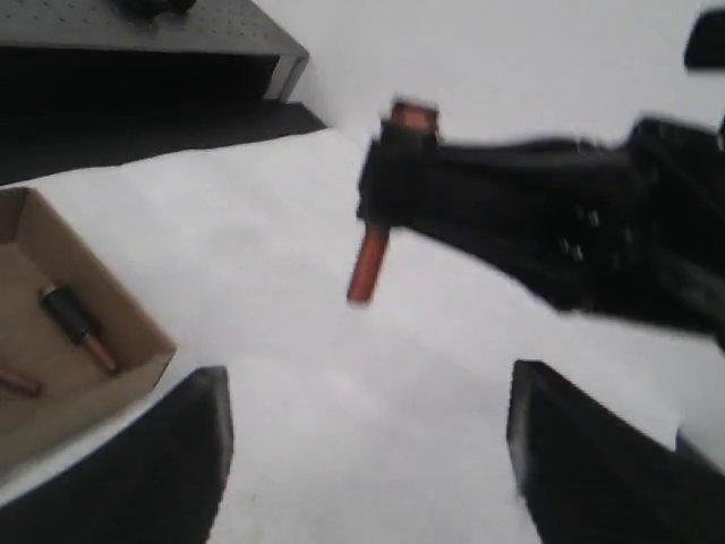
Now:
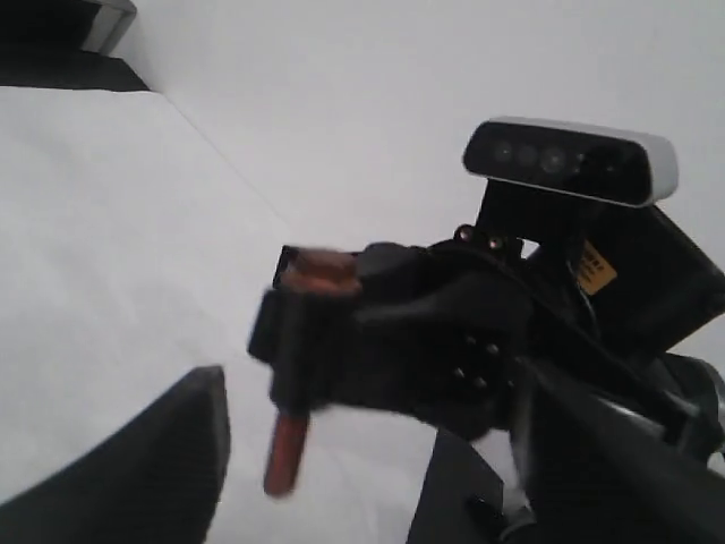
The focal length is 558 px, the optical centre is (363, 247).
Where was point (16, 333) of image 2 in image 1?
[256, 396]
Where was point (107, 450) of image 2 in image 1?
on the gripper
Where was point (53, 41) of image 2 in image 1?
[241, 96]
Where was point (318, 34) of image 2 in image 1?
[497, 50]
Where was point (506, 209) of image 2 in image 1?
moved
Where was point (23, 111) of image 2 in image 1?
[228, 170]
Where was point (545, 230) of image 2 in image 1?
moved
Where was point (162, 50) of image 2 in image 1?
[335, 88]
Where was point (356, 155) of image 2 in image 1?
hidden
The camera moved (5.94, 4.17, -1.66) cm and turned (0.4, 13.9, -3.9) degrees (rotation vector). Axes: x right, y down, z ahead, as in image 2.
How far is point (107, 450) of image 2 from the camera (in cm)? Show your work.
Same point in image 1: it moves with the camera, so can't triangulate
Estimated depth ≈ 8.4 cm
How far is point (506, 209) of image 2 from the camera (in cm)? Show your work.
Same point in image 1: it moved, so can't triangulate
Estimated depth ≈ 23.1 cm
